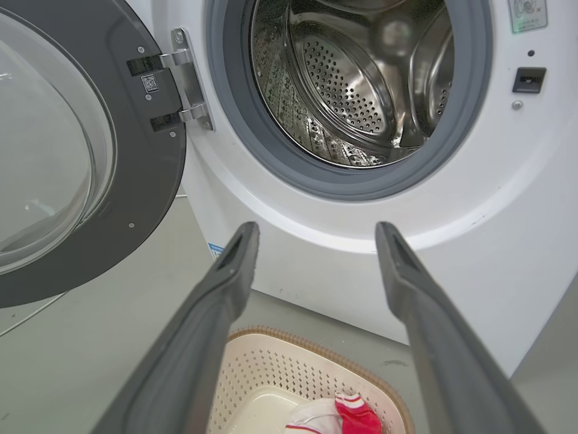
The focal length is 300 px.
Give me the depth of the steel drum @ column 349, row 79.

approximately 0.689 meters

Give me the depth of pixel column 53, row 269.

approximately 0.431 meters

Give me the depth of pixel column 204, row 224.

approximately 0.629 meters

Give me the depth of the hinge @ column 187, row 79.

approximately 0.430 meters

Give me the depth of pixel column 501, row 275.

approximately 0.348 meters

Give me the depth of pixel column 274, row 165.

approximately 0.468 meters

